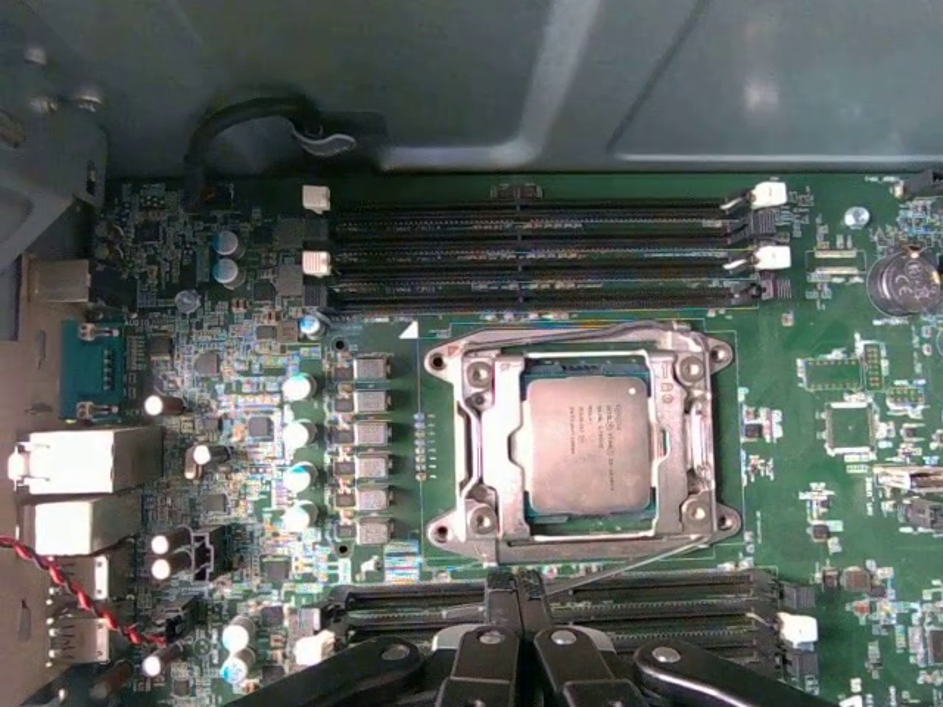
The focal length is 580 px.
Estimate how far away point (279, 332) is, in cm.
19.0
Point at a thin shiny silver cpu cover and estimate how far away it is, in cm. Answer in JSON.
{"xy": [677, 444], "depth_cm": 18.7}
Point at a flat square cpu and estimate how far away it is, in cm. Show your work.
Location: (588, 436)
Endpoints: (578, 376), (584, 515)
Size in the image = √((584 - 578)² + (515 - 376)²) = 139 px
Real size ≈ 4.4 cm
Depth = focal length · real size / size in the image = 580 · 4.4 / 139 = 18.4 cm
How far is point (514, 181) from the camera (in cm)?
19.7
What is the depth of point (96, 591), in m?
0.17
